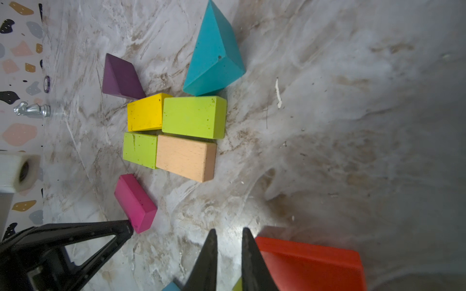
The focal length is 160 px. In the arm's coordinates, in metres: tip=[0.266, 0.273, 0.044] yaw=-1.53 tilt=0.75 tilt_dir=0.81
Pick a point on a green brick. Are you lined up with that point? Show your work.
Green brick: pixel (195, 116)
Spot straight below the gripper: (230, 237)
Offset right in the image ≈ -0.040 m
Offset up in the image ≈ 0.073 m
Image right, in the arm's axes = (cos(yaw), sin(yaw)) = (cos(-1.53), sin(-1.53)) = (0.041, -0.999)
Image up, in the arm's axes = (-sin(yaw), cos(yaw)) = (0.999, 0.041)
Move = offset right × image right + offset up × image up = -0.040 × (0.041, -0.999) + 0.073 × (0.999, 0.041) = (0.071, 0.043) m
Target = tip + move = (0.266, 0.273) + (0.071, 0.043) = (0.337, 0.316) m
Length of the move = √(0.071² + 0.043²) = 0.083 m
Lined up (within 0.02 m)? 0.083 ≥ 0.02, so no
